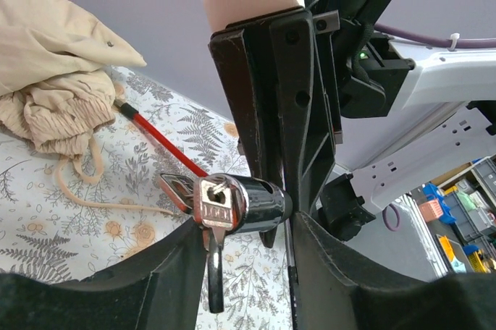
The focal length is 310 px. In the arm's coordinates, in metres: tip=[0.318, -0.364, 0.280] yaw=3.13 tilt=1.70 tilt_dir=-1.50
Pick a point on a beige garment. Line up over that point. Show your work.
Beige garment: pixel (23, 41)
Going straight down, the gripper lands at: (251, 216)
Error right in the image: about -0.222 m
Error up in the image: about 0.269 m
Image right, in the arm's axes = (cos(yaw), sin(yaw)) = (cos(3.13), sin(3.13)) = (-1.000, 0.012)
Image up, in the arm's axes = (-sin(yaw), cos(yaw)) = (-0.012, -1.000)
Move = error right * image right + error up * image up = -0.222 * (-1.000, 0.012) + 0.269 * (-0.012, -1.000) = (0.219, -0.272) m
Target = tip + move = (0.318, -0.364) + (0.219, -0.272) = (0.537, -0.636) m
Length of the move = sqrt(0.219^2 + (-0.272)^2) = 0.349 m
Lined up already (within 0.02 m)? 0.349 >= 0.02, so no
